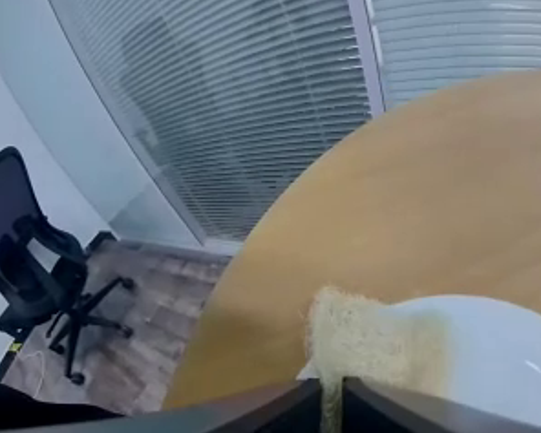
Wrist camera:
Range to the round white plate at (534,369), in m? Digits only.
0.069

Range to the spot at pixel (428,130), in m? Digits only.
0.264

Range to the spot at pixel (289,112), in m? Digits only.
0.758

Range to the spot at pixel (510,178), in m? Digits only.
0.164

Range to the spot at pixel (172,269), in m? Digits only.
1.619

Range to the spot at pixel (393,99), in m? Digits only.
0.573

